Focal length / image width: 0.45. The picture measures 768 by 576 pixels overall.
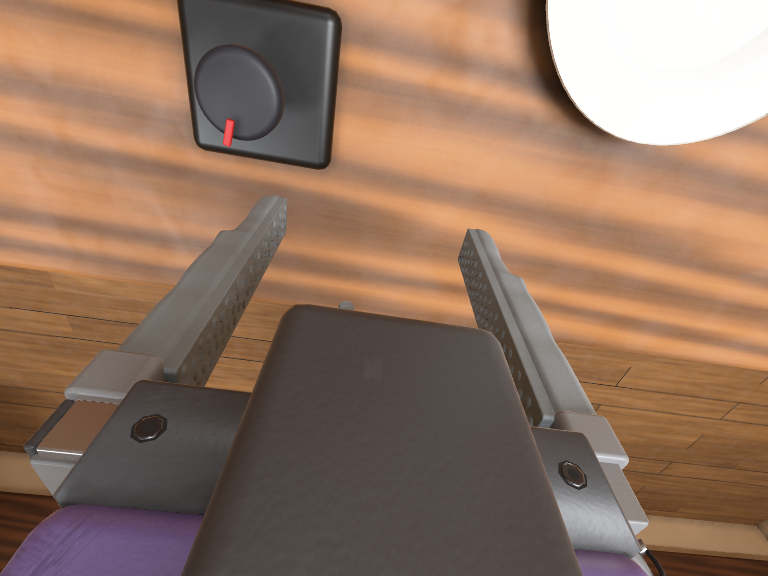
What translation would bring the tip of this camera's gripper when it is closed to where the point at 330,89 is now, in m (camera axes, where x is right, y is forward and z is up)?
(-0.029, 0.052, 0.092)

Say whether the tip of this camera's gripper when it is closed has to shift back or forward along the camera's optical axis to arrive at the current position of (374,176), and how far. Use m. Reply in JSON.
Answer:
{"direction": "forward", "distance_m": 0.089}

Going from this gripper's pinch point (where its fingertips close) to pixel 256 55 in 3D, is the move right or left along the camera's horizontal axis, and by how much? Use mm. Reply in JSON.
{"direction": "left", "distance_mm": 58}

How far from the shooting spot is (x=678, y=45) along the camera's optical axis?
20.6cm

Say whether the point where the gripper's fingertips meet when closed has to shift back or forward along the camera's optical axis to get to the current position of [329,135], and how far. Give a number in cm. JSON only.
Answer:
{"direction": "forward", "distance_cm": 6.8}

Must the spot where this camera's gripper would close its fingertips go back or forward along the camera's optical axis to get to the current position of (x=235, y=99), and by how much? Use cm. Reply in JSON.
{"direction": "forward", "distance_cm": 1.9}

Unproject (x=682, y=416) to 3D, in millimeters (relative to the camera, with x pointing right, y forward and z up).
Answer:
(1461, 1786, -629)

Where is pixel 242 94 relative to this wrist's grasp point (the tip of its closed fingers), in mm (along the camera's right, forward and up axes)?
(-68, 18, 71)

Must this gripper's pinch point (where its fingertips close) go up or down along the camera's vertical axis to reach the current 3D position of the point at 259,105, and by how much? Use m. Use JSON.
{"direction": "up", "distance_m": 0.067}

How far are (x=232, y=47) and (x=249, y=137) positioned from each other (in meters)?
0.040

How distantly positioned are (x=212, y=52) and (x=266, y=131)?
40mm

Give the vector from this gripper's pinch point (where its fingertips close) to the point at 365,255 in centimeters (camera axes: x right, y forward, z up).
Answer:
(-1.1, 12.5, -0.1)

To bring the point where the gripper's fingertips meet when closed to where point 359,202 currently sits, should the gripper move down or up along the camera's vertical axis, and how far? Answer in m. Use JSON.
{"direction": "up", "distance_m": 0.036}

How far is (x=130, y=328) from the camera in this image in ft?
4.940

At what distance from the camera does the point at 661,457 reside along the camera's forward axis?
1.989 meters

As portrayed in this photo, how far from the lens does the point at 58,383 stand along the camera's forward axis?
1707 millimetres

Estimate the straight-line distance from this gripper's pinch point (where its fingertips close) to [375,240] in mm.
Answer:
117

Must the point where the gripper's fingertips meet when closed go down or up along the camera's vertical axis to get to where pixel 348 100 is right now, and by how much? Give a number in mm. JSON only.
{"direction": "up", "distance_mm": 91}

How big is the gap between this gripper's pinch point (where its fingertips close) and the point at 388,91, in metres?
0.111

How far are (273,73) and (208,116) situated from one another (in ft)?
0.135
